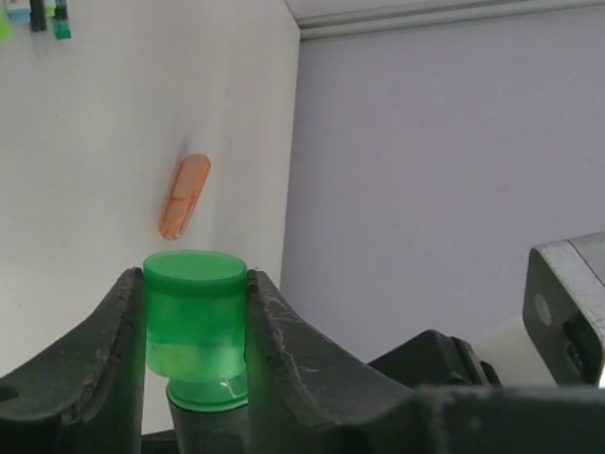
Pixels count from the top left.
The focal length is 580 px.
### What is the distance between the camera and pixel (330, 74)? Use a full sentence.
Pixel (330, 74) lies at roughly 89.6 centimetres from the camera.

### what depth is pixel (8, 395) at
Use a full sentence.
In this image, the depth of pixel (8, 395) is roughly 6.8 centimetres.

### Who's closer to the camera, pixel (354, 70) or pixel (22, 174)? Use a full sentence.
In the depth comparison of pixel (354, 70) and pixel (22, 174), the closer one is pixel (22, 174).

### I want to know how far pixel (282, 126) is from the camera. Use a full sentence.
The camera sees pixel (282, 126) at a depth of 78.9 centimetres.

